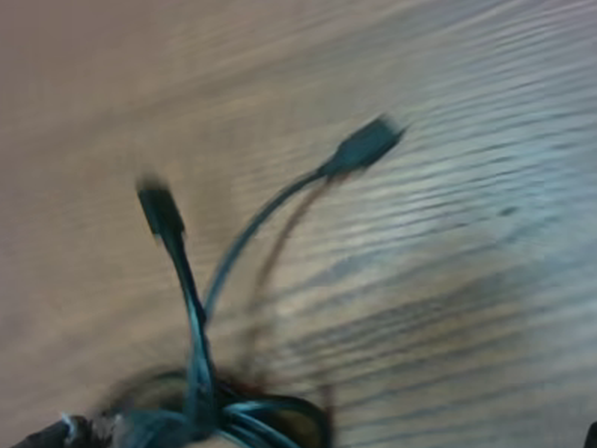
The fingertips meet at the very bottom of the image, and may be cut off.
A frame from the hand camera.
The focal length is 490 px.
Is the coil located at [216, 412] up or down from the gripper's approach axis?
Move the gripper down.
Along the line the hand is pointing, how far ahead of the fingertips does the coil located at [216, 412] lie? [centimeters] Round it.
The coil located at [216, 412]: 9 centimeters.
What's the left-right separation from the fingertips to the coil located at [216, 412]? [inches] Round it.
From here, 2 inches to the left.
